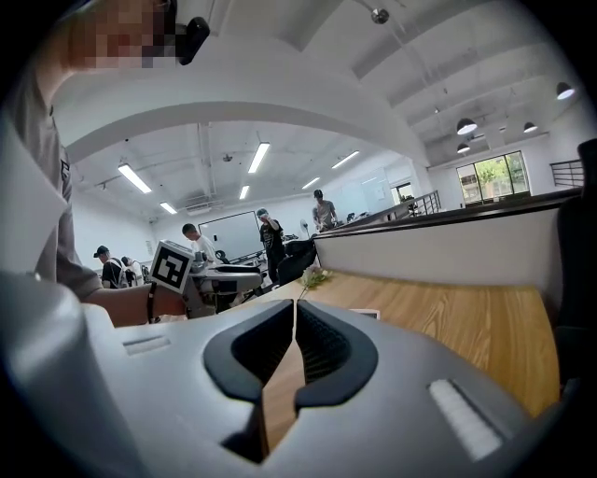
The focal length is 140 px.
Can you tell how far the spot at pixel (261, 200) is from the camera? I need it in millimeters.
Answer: 5577 mm
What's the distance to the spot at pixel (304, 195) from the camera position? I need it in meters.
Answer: 6.360 m
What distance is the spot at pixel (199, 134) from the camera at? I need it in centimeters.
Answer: 213.5 cm
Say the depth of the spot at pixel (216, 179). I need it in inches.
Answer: 172.1 in
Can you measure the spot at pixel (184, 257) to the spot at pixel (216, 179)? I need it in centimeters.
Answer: 535.0 cm
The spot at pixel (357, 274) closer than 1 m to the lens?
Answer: yep
